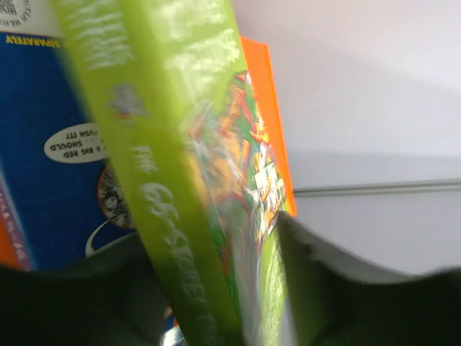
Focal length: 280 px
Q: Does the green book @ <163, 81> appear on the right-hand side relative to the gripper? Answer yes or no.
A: no
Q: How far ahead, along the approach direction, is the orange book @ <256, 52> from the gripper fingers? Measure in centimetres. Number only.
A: 27.2
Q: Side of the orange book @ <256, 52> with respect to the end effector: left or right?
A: right
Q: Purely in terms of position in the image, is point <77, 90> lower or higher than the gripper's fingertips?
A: higher
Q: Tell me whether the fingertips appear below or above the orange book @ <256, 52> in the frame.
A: below
